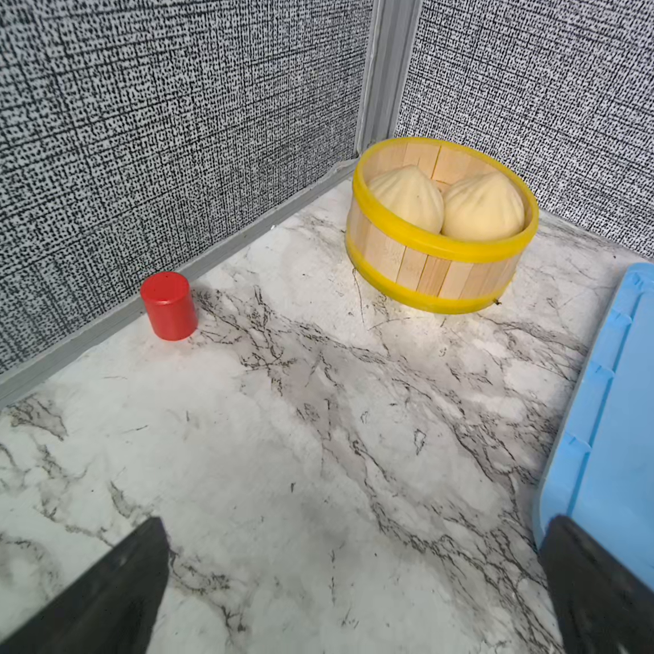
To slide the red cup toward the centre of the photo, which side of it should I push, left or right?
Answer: left
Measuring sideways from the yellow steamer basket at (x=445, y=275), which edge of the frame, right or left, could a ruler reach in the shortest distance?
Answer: right
